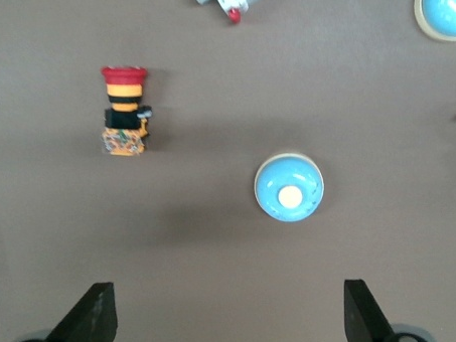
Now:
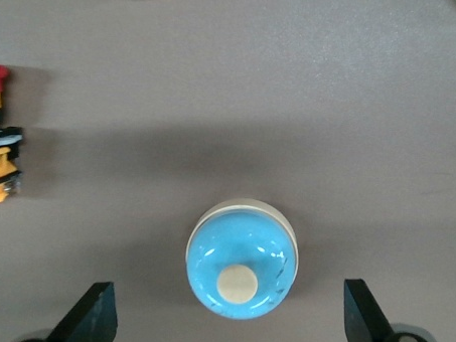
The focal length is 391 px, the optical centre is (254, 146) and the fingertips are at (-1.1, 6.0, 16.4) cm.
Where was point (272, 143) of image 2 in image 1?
[307, 117]
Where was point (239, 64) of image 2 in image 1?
[288, 67]
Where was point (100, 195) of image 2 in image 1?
[199, 149]
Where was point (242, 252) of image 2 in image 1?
[291, 180]
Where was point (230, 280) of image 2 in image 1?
[285, 194]
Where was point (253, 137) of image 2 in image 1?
[296, 113]
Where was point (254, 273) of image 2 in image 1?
[300, 190]
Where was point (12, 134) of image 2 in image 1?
[148, 110]
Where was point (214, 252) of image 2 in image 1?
[275, 180]
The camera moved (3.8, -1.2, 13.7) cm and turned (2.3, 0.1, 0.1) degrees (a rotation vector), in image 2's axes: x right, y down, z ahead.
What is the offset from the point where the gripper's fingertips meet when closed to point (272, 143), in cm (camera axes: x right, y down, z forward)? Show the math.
In image 1: (307, 117)
Lens distortion: small
Corrected for the turn = (307, 117) rotated by (-2.3, -0.1, -0.1) degrees = (306, 133)
Disparity in x = 306 - 272 = 34 px
Pixels from centre = 306 - 254 = 52 px
Depth = (focal length × move right - pixels from centre × move ahead) / disparity = (391 × 3.8 - 52 × 13.7) / 34 = (1485.8 - 712.4) / 34 = 773.4 / 34 = 22.7 cm
Right of the camera = (x - centre x) × depth / focal length = (272 - 254) × 22.7 / 391 = 1.0 cm
Down from the camera = (y - centre y) × depth / focal length = (143 - 146) × 22.7 / 391 = -0.2 cm
Offset = (right, down, depth) - fingertips = (1.0, -0.2, 22.7) - (-1.1, 6.0, 16.4) = (2.1, -6.2, 6.3) cm
Would the fingertips close on that exact spot? no
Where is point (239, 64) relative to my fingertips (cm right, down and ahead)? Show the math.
In image 1: (288, 67)
Lens distortion: small
Corrected for the turn = (288, 67) rotated by (-2.3, -0.1, -0.1) degrees = (287, 83)
Disparity in x = 287 - 239 = 48 px
Pixels from centre = 287 - 254 = 33 px
Depth = (focal length × move right - pixels from centre × move ahead) / disparity = (391 × 3.8 - 33 × 13.7) / 48 = (1485.8 - 452.1) / 48 = 1033.7 / 48 = 21.5 cm
Right of the camera = (x - centre x) × depth / focal length = (239 - 254) × 21.5 / 391 = -0.8 cm
Down from the camera = (y - centre y) × depth / focal length = (64 - 146) × 21.5 / 391 = -4.5 cm
Offset = (right, down, depth) - fingertips = (-0.8, -4.5, 21.5) - (-1.1, 6.0, 16.4) = (0.3, -10.5, 5.1) cm
Would the fingertips close on that exact spot? no
